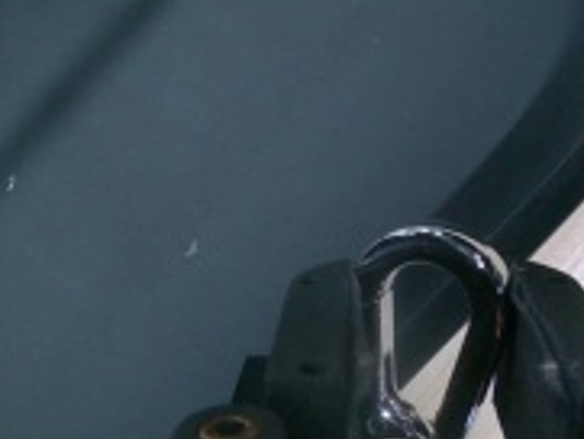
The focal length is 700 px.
Operator: how far away is the spot at pixel <285, 146> from the black oval tray @ <79, 211>
In cm, please.
Robot: 5.6 cm
Operator: How far does the black oval tray @ <79, 211> lie from the point of view of this shot? In cm, please.
Robot: 18.7 cm
Operator: Estimate how far from the lens the spot at pixel <285, 146> is. In cm, please.
Robot: 18.6 cm
Operator: Please determine whether the spot at pixel <546, 353> is closer to the camera than the spot at pixel <395, 17>. Yes or no?
Robot: yes
Operator: What is the direct line distance between the spot at pixel <127, 17> and the spot at pixel <546, 353>? In cm, please.
Robot: 14.1 cm
